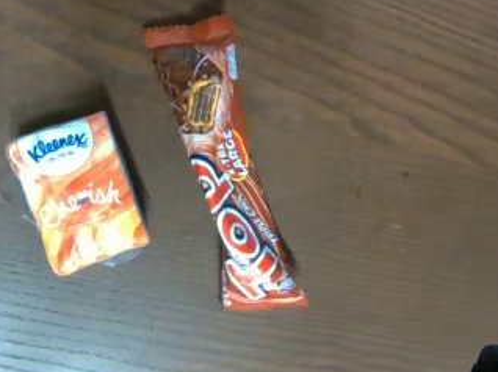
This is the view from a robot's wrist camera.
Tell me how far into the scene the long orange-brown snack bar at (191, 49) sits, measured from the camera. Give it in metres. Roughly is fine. That's 0.28 m.
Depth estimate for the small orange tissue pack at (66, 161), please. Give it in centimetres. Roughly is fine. About 26 cm from the camera.
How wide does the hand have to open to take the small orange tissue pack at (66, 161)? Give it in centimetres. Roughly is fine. It's about 5 cm across.
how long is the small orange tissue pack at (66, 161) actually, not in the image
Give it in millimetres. Around 73 mm long.
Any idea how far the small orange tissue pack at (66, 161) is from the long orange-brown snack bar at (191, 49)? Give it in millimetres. approx 91 mm
